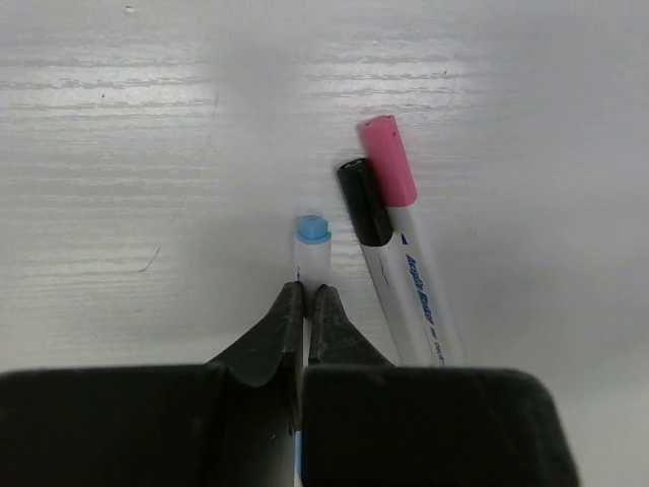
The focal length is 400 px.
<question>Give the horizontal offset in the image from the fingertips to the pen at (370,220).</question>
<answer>right 21 millimeters</answer>
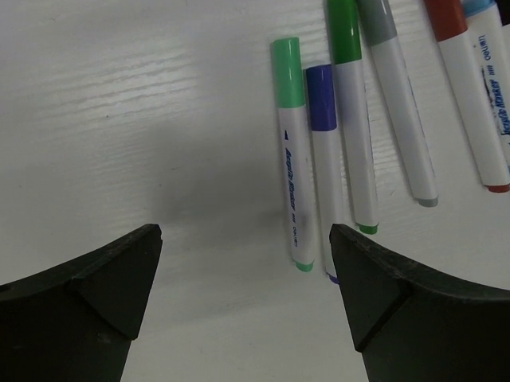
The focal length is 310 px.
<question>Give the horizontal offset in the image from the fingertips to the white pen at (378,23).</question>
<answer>right 60 millimeters</answer>
